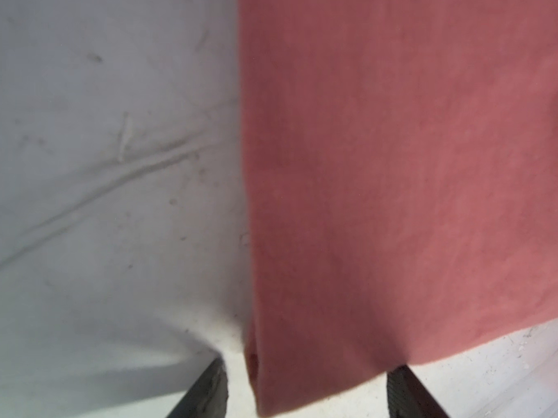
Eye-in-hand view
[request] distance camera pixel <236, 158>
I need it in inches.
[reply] 2.8 inches
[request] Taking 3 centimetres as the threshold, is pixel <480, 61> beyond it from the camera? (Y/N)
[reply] Y
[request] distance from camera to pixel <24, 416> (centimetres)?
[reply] 8.2 centimetres
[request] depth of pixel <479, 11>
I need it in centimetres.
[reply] 5.5 centimetres
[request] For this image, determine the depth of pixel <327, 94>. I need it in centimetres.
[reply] 6.0 centimetres
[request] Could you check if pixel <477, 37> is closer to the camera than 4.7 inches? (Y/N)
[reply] Y
